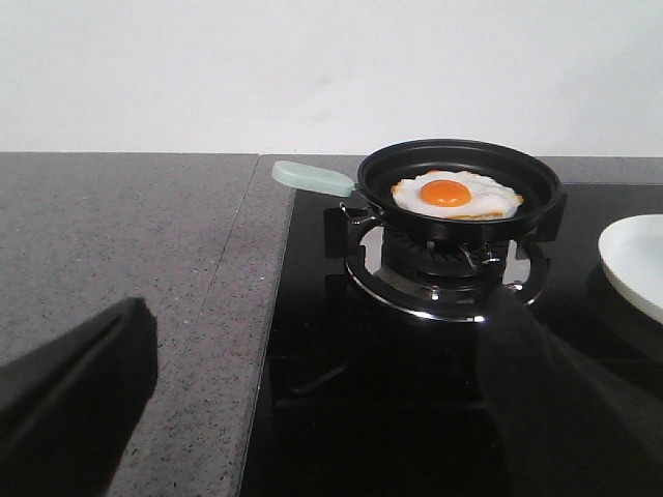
Please report the distance between the lens and the point at (549, 390). Roughly is fine.
Answer: About 9 centimeters
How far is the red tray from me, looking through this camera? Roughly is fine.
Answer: Not visible
Need depth of the point at (89, 257) from the camera. Roughly is fine.
Answer: About 48 centimeters
Point to the black frying pan.
Answer: (459, 186)
